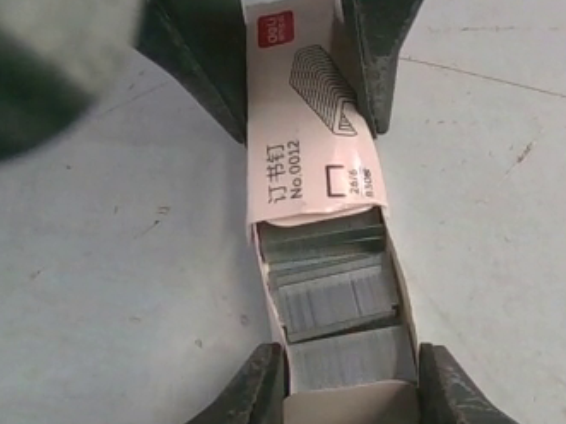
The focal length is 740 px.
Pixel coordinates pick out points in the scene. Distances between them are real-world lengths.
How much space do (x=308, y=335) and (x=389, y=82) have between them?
0.174ft

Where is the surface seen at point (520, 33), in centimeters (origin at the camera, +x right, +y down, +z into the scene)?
(6.2, -4.6, 18.9)

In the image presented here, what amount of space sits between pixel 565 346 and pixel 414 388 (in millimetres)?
35

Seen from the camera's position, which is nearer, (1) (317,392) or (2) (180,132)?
(1) (317,392)

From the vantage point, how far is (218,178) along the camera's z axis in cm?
17.8

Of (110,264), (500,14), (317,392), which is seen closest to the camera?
(317,392)

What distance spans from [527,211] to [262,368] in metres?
0.08

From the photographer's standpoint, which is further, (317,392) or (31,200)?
(31,200)

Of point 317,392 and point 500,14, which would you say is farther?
point 500,14

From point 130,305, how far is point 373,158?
0.204ft

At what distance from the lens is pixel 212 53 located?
0.473 ft

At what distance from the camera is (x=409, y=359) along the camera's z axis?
0.475 ft

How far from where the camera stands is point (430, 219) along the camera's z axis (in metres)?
0.17

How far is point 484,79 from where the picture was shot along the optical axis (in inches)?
7.21

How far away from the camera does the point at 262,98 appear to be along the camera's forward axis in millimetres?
162

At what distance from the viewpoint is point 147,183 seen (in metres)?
0.18

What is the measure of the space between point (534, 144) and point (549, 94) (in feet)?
0.05

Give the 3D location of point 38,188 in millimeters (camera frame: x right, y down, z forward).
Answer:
(-57, -5, 182)

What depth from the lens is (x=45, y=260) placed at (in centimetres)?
17.3

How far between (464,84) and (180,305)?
0.288ft

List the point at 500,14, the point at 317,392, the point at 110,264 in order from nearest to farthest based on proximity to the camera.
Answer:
the point at 317,392 → the point at 110,264 → the point at 500,14

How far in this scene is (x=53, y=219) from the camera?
17.7cm

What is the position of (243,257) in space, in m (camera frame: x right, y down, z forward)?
(-0.008, 0.010, 0.167)
